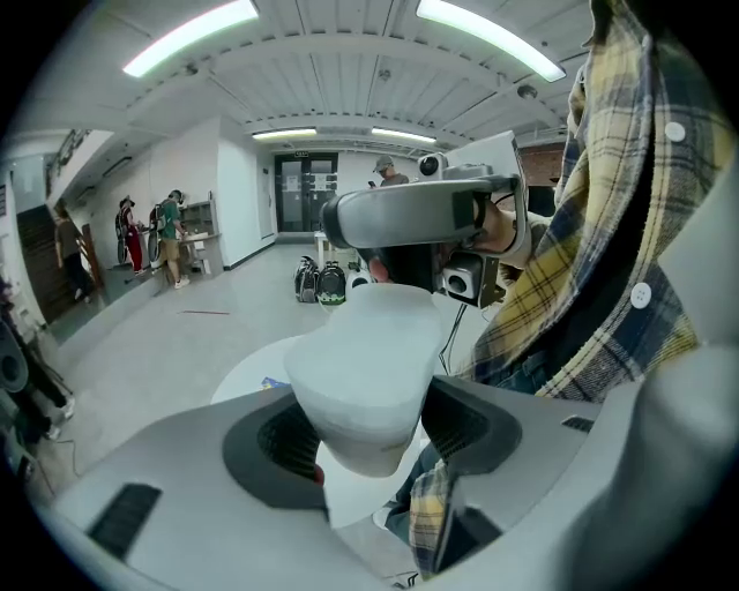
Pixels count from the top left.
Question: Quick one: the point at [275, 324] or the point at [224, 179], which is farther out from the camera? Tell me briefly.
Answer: Farther: the point at [224, 179]

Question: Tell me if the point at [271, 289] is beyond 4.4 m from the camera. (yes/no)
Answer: No.

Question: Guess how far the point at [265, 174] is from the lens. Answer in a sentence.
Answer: It's roughly 3.49 m from the lens.

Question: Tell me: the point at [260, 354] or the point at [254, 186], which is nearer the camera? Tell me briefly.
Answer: The point at [260, 354], it seems.

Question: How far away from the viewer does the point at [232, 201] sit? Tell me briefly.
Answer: Roughly 2.48 m from the viewpoint.

